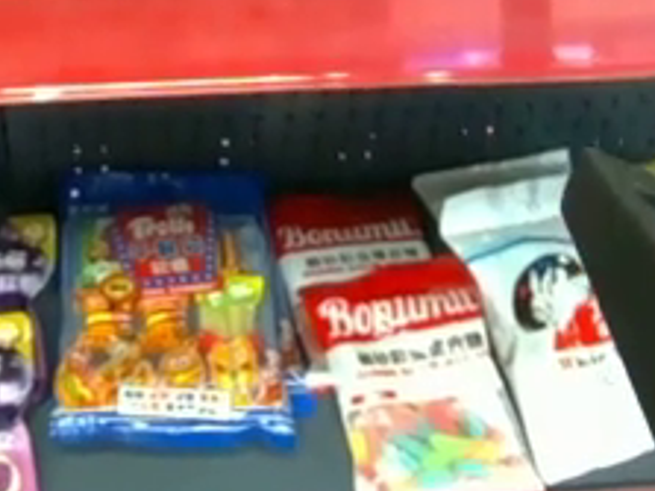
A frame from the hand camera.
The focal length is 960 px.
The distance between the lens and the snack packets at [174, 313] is 68.4 centimetres.
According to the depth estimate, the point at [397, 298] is 71.2 centimetres from the camera.
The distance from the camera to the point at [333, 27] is 32.6 centimetres.
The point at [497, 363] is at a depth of 72.4 centimetres.
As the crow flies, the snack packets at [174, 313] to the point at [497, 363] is 22.9 centimetres.
